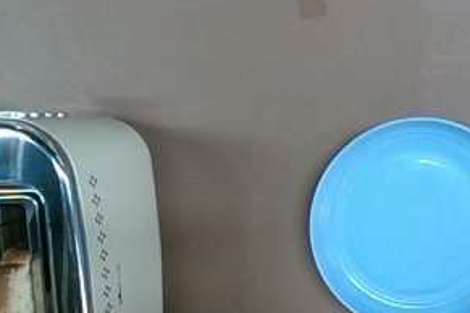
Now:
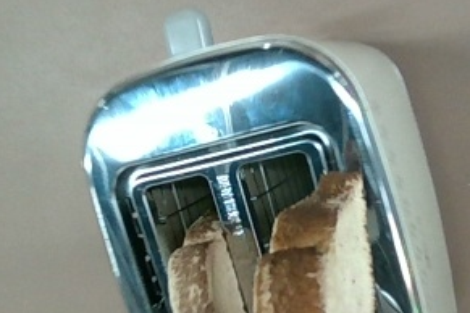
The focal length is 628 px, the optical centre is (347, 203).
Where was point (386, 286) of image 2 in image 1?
[70, 309]
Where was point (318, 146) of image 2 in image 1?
[35, 202]
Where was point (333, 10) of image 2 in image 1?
[110, 89]
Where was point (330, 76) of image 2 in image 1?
[53, 157]
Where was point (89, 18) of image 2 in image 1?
out of view
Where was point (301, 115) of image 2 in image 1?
[24, 178]
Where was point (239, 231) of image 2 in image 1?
out of view
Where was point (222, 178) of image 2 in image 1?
out of view
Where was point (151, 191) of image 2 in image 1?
out of view
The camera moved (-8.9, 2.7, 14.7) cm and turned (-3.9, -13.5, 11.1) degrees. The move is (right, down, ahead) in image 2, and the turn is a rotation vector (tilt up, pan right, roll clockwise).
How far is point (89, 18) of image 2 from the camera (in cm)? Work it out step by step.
In image 1: out of view, so can't triangulate
Depth by eye ≈ 48.8 cm
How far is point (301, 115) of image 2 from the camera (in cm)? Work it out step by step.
In image 1: (24, 178)
Lens distortion: small
Corrected for the turn = (24, 178) rotated by (3.9, 13.5, -11.1) degrees = (190, 183)
Parallax in x = 190 − 301 = -111 px
Pixels from centre = 190 − 347 = -157 px
Depth = (focal length × move right − pixels from centre × move ahead) ÷ parallax = (628 × (-8.9) − (-157) × 14.7) ÷ (-111) = (-5589.2 − (-2307.9)) ÷ (-111) = -3281.3 ÷ (-111) = 29.6 cm
